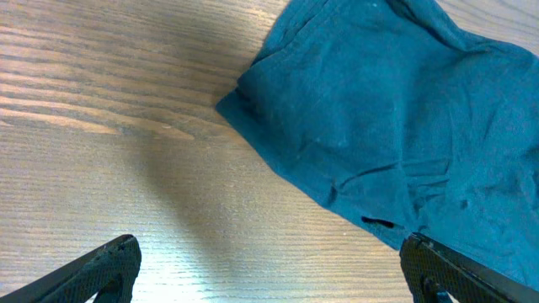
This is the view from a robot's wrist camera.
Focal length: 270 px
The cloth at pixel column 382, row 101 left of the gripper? No.
